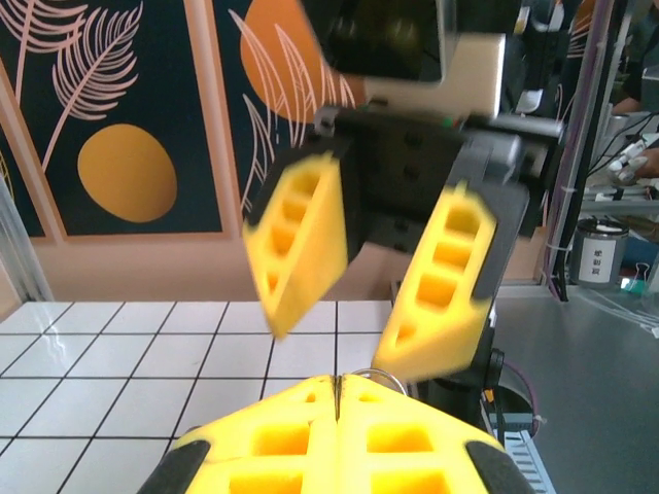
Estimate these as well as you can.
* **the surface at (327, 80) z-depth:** 64.3 centimeters
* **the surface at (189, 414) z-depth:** 52.7 centimeters
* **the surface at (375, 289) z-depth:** 81.3 centimeters
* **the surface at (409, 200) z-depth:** 17.0 centimeters
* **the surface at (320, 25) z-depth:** 12.6 centimeters
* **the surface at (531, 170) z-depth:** 14.6 centimeters
